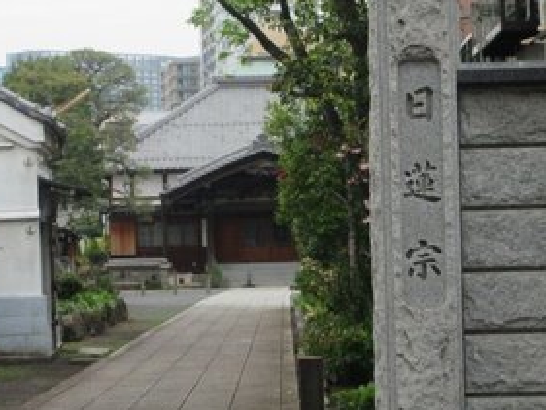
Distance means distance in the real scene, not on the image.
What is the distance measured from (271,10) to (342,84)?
5.56 feet

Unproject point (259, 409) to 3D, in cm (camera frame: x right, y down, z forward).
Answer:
(-15, 221, 1656)

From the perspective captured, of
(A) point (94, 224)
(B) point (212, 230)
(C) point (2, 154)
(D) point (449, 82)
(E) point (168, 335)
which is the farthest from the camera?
(B) point (212, 230)

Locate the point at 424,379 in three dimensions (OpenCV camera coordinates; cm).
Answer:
(89, 103, 910)

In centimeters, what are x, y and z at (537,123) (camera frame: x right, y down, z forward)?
(161, -50, 932)

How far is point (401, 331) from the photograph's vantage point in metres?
9.10

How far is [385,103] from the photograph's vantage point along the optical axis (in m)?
9.13

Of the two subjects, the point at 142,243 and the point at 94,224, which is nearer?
the point at 94,224

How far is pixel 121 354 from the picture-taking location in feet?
84.6

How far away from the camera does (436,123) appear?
911 centimetres

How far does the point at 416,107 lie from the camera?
9119mm

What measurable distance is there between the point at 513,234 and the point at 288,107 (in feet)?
28.3

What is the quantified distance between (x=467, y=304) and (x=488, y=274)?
220 mm

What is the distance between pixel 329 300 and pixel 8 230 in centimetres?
968

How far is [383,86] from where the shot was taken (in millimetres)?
9133

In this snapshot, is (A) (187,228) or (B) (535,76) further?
(A) (187,228)

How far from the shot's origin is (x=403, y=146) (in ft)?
29.8

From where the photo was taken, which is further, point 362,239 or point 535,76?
point 362,239

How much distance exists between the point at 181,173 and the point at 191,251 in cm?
1006

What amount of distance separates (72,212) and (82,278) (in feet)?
14.4

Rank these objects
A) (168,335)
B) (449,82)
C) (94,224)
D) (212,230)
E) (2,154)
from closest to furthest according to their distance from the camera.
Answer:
(449,82)
(2,154)
(168,335)
(94,224)
(212,230)

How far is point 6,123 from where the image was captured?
24889 mm

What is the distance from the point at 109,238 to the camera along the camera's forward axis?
59144 millimetres
